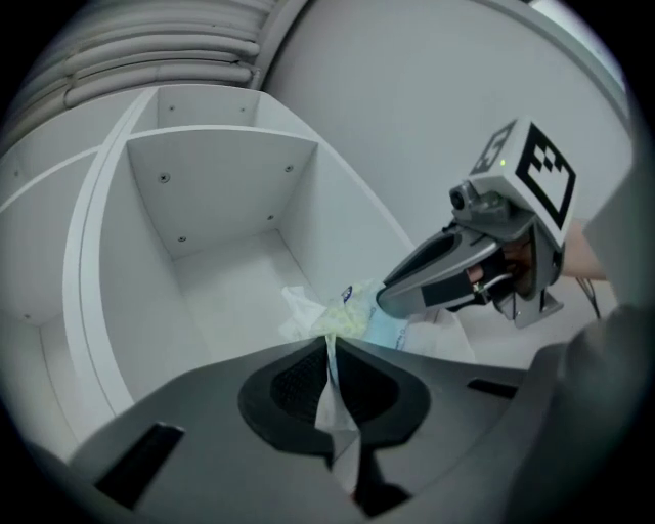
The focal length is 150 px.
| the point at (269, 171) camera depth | 0.22 m |
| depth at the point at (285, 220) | 0.36 m |
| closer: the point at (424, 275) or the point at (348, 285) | The point at (424, 275) |
